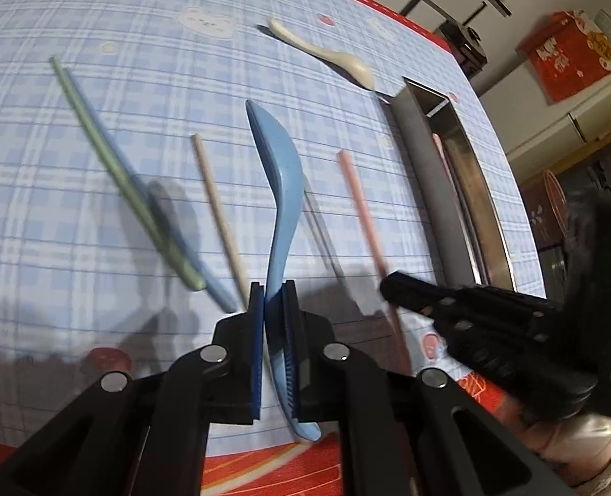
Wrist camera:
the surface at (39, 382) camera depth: 116 millimeters
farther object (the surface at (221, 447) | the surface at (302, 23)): The surface at (302, 23)
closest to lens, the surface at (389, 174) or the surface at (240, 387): The surface at (240, 387)
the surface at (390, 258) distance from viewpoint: 266 millimeters
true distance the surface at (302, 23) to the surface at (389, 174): 222 millimeters
